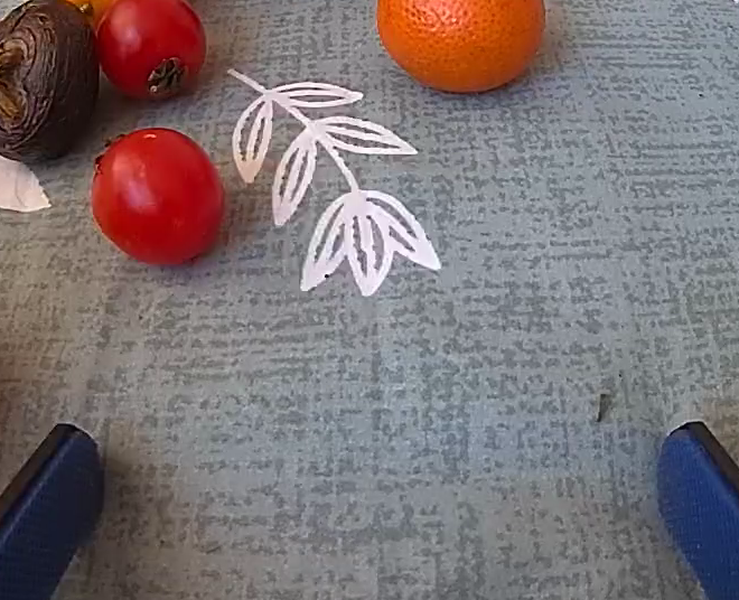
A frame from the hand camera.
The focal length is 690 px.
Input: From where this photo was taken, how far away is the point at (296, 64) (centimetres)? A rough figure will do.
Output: About 17 cm from the camera.
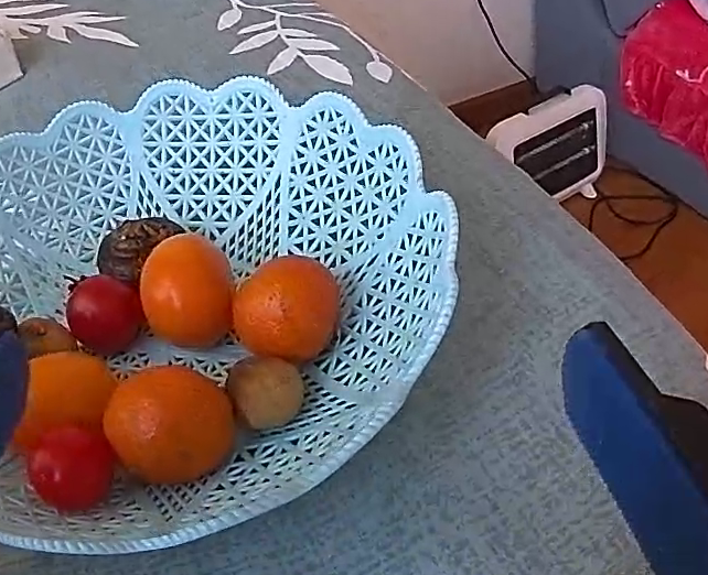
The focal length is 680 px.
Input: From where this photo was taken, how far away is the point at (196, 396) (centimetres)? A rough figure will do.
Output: About 20 cm from the camera.
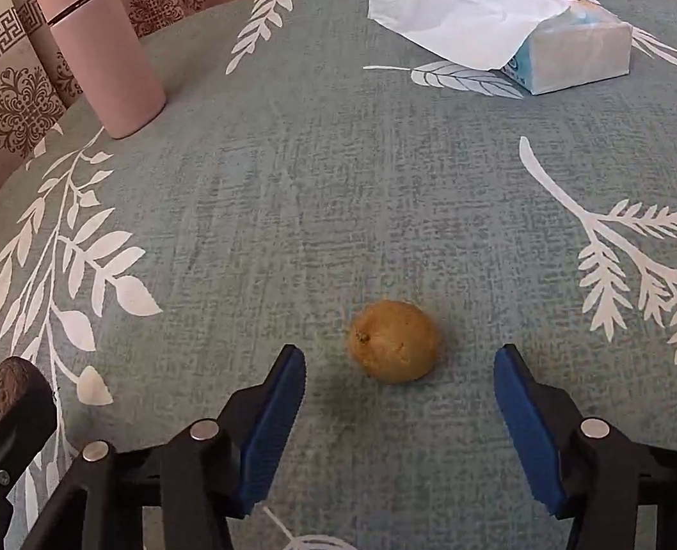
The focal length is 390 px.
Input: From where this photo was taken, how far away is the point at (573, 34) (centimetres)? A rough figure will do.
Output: About 16 cm from the camera.
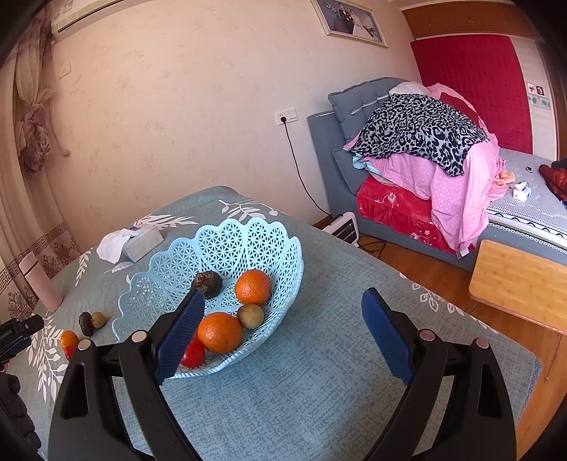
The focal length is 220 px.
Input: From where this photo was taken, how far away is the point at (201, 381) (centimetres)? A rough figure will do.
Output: About 15 cm from the camera.
